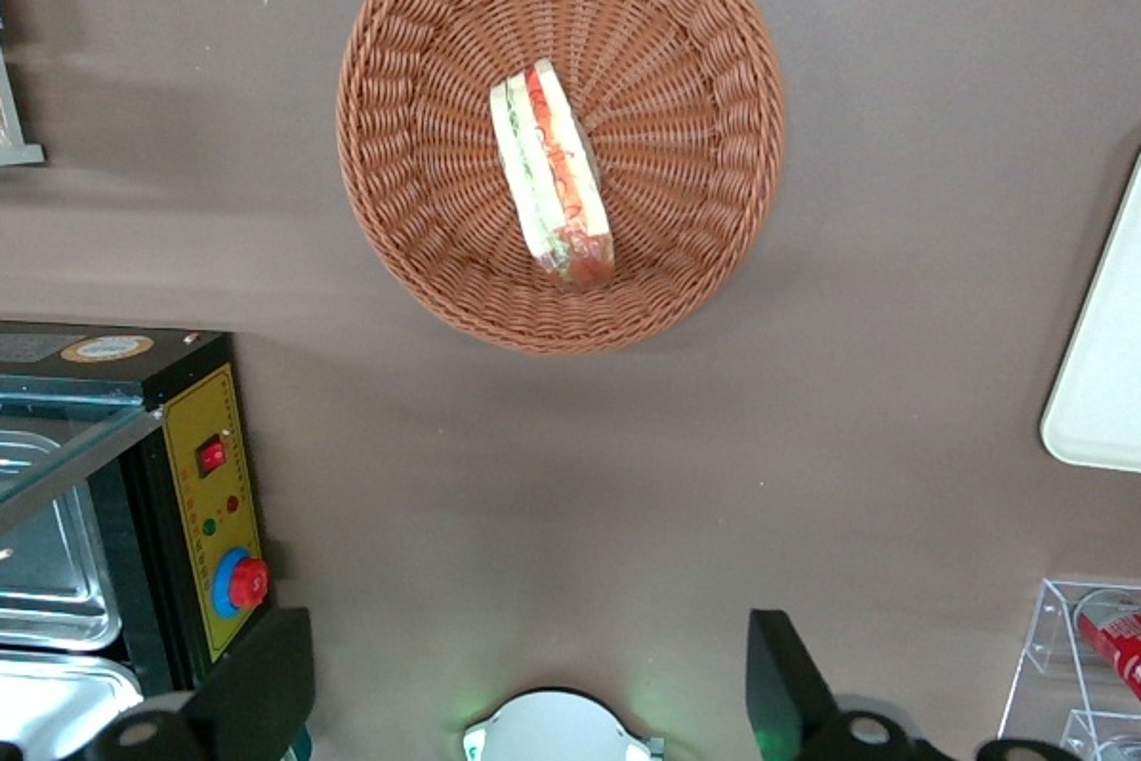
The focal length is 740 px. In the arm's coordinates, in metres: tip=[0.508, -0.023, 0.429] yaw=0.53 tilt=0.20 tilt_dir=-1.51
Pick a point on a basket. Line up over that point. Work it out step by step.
Basket: at (651, 31)
Going straight down, the gripper lands at: (622, 266)
Gap right in the image ≈ 0.019 m
Gap up in the image ≈ 0.158 m
Image right, in the arm's axes = (cos(yaw), sin(yaw)) = (cos(0.53), sin(0.53)) = (0.863, 0.506)
Image up, in the arm's axes = (-sin(yaw), cos(yaw)) = (-0.506, 0.863)
Move = gap right * image right + gap up * image up = 0.019 * (0.863, 0.506) + 0.158 * (-0.506, 0.863) = (-0.064, 0.146) m
Goal = tip + move = (0.508, -0.023) + (-0.064, 0.146) = (0.444, 0.123) m
Length of the move = sqrt((-0.064)^2 + 0.146^2) = 0.159 m
Lined up already (within 0.02 m)? 0.159 >= 0.02, so no
